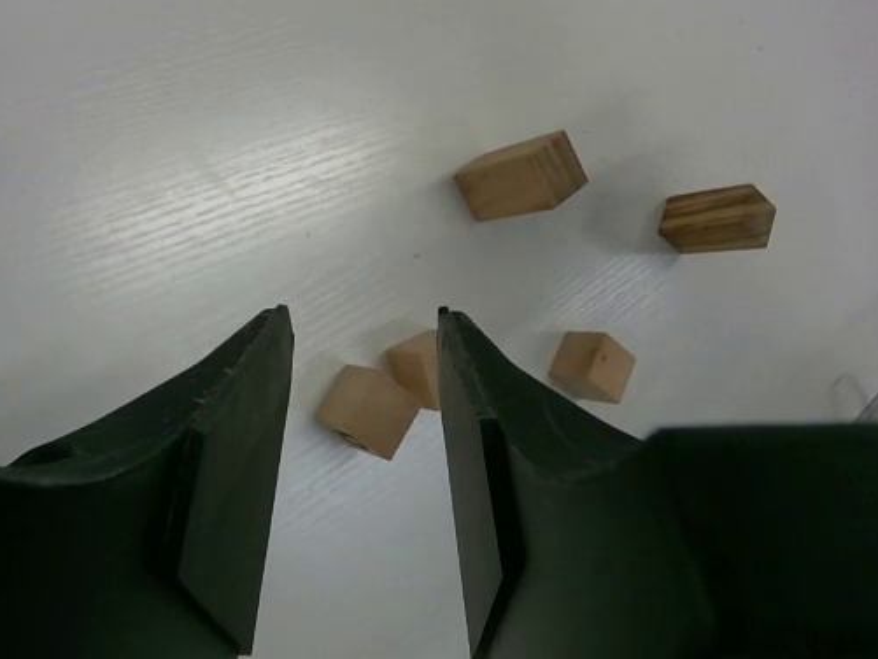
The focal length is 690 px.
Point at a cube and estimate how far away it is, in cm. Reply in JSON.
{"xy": [523, 177], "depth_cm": 33.0}
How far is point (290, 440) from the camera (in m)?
0.309
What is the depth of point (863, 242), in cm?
59.4
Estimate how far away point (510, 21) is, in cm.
40.2
